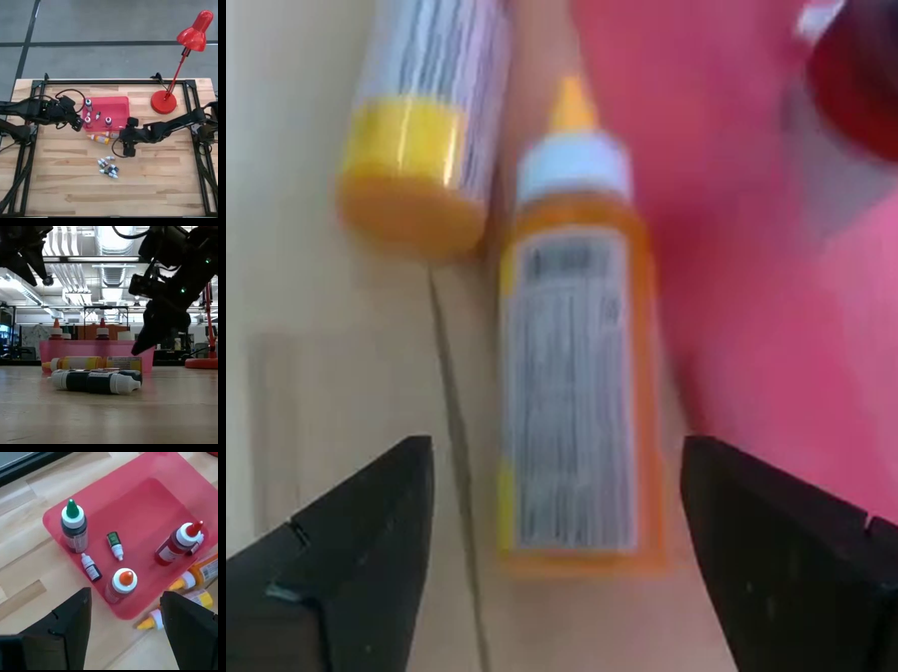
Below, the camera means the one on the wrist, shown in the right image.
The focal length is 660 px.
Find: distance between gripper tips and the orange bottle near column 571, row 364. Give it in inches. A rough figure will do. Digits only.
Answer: 1
